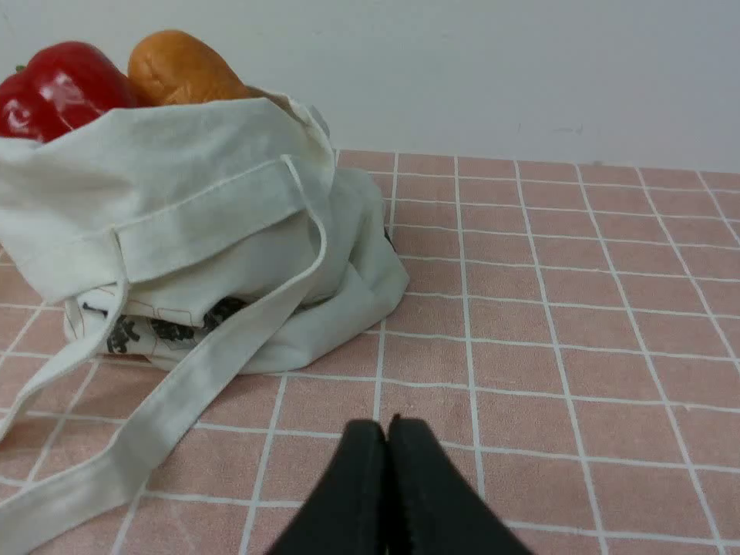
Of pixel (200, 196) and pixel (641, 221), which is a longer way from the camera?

Pixel (641, 221) is deeper.

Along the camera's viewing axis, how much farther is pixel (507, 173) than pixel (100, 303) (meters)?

Pixel (507, 173) is farther by 0.23 meters.

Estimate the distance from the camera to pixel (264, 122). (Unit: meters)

Roughly 0.30 meters from the viewpoint.

